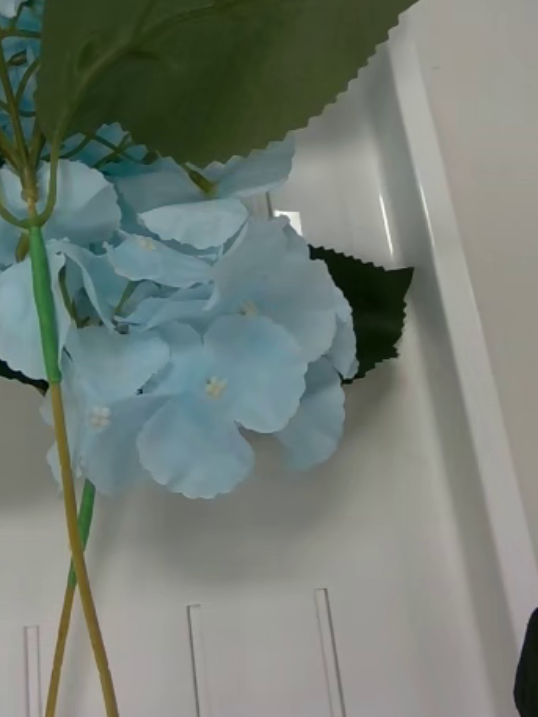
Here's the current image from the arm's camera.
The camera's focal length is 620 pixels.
Query: please estimate depth for the spot at (x=36, y=589)
Report lengths in cm. A rough figure will do. Format: JSON
Result: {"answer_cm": 23}
Query: How far away does the spot at (x=256, y=570) sit from the point where this was shot (cm)? A rough figure will do. Format: JSON
Result: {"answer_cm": 24}
Query: Can you tell how far the spot at (x=320, y=590) is from the camera (cm)? A rough figure will do. Format: JSON
Result: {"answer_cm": 23}
